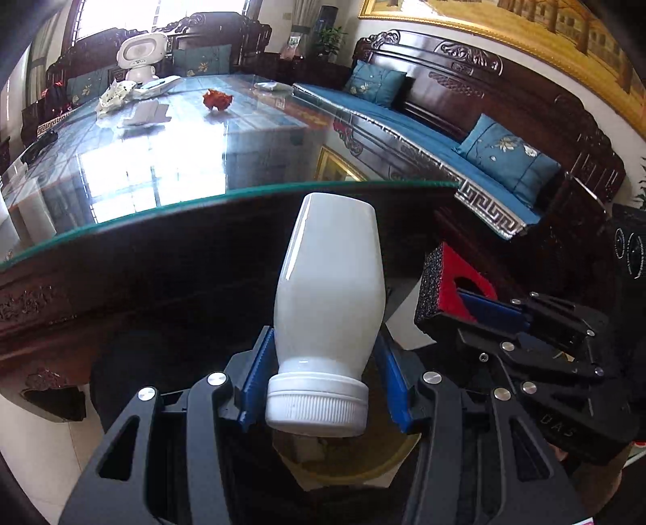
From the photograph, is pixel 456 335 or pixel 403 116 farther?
pixel 403 116

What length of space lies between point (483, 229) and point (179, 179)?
2.768 ft

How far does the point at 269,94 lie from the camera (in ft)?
1.907

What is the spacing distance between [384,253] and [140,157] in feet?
1.344

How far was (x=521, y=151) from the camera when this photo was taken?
2.494 ft

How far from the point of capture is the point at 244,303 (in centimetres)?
32.6

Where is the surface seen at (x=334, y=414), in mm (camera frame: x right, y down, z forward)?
(4, 48, 72)

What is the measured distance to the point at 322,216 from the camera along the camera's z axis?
131mm

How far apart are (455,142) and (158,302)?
1.533 meters

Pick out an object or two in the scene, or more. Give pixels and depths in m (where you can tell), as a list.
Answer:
- red crumpled wrapper (217,99): 0.352 m
- glass table (162,162)
- white plastic bottle (331,295): 0.098 m

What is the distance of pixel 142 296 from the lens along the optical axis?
0.233 metres

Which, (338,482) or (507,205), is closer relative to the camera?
(338,482)

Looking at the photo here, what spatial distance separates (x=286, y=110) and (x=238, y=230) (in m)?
0.371

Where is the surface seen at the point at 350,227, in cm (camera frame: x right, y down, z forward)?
(1.4, -2.2, 12.9)

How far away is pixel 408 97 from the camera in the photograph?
1332 mm

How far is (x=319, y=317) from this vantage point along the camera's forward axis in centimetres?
9.4

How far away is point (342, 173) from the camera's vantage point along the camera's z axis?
273 mm

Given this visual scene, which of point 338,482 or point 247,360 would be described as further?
point 338,482
